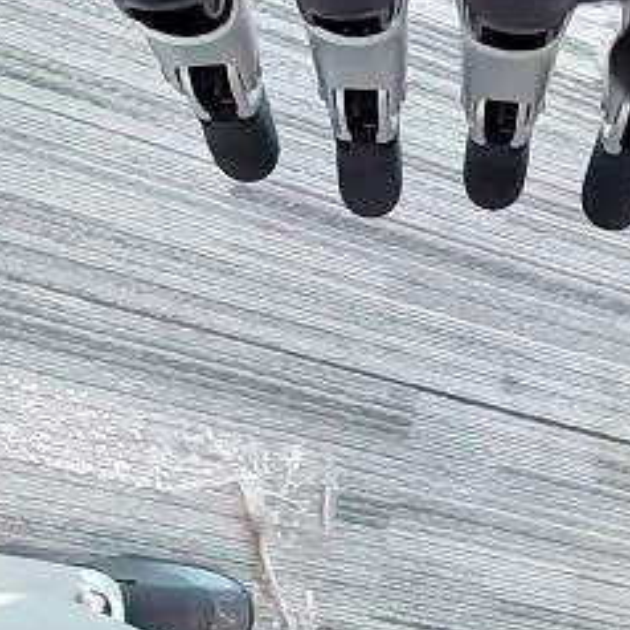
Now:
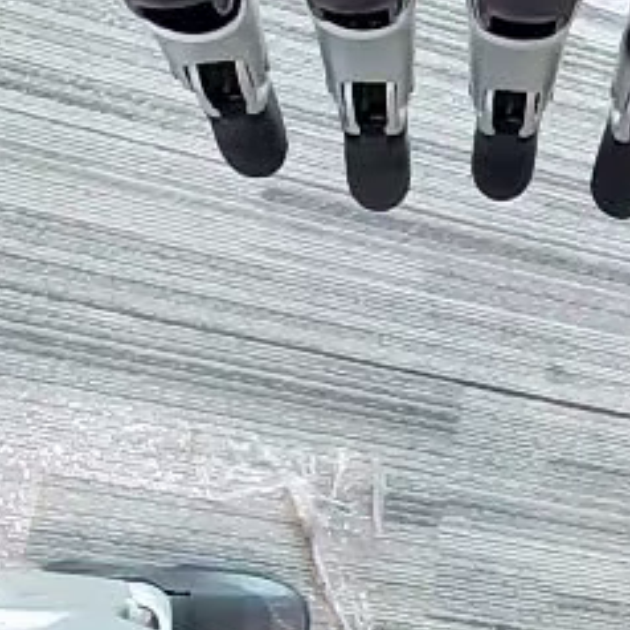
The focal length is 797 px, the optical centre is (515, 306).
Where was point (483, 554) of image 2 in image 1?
[429, 558]
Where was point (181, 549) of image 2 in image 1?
[127, 538]
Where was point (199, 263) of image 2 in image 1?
[162, 253]
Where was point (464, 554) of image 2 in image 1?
[411, 557]
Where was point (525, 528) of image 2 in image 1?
[472, 533]
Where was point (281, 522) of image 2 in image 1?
[231, 517]
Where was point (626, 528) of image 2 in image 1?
[569, 538]
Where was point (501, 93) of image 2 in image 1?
moved
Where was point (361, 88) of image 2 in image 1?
moved
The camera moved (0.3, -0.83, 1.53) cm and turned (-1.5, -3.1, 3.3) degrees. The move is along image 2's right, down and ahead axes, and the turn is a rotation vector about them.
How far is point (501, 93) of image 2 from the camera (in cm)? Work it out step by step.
Same point in image 1: it moved, so can't triangulate
Depth ≈ 19.3 cm
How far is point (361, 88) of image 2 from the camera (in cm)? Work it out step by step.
Same point in image 1: it moved, so can't triangulate
Depth ≈ 19.0 cm
